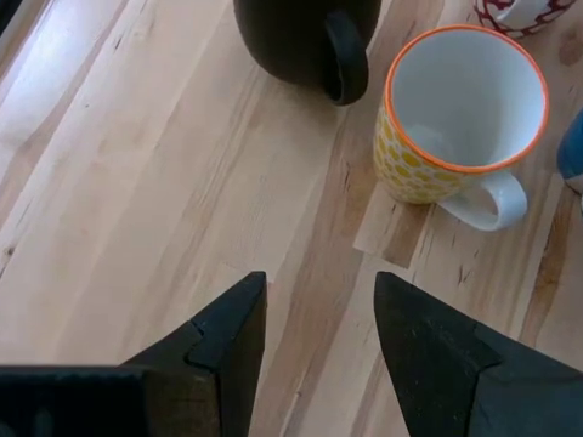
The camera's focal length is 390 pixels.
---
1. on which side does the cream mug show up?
right
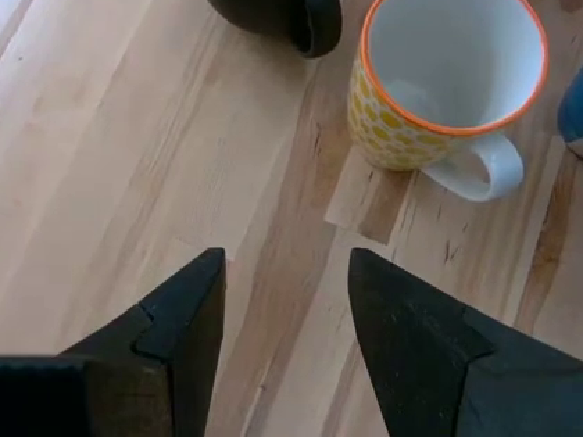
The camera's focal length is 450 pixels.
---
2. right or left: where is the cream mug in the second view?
right
